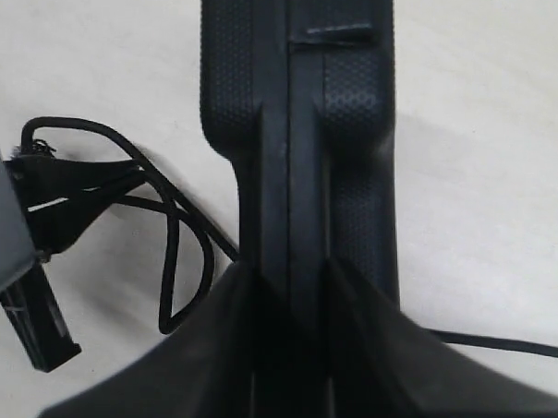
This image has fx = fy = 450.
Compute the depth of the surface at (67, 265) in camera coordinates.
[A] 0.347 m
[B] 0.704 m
A

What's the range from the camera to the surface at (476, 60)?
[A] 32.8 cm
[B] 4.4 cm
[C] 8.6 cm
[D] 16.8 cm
A

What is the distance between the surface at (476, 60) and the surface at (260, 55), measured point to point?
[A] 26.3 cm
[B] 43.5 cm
A

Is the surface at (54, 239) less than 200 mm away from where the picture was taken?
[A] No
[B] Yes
A

